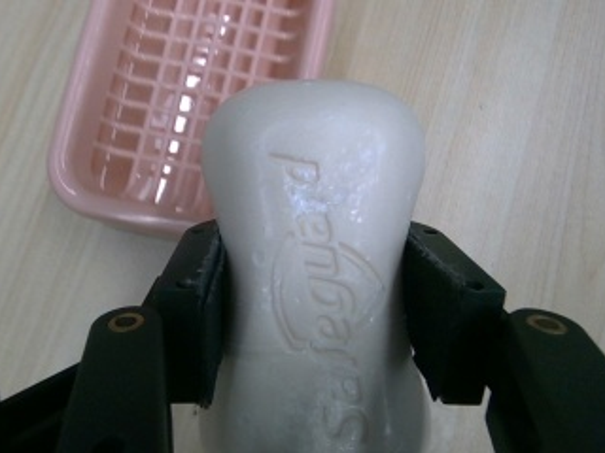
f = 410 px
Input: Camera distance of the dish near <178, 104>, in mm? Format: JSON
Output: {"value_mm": 156}
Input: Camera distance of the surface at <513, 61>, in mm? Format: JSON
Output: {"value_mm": 180}
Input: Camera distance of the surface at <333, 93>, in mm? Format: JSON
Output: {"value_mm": 81}
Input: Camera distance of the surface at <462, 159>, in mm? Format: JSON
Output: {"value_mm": 174}
